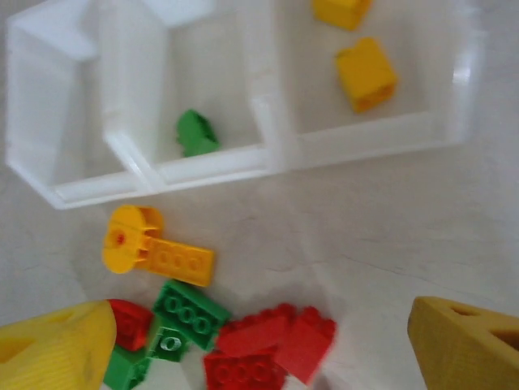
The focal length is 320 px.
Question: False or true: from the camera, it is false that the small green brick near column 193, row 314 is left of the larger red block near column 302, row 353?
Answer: false

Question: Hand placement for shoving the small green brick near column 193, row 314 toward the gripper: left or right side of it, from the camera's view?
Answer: left

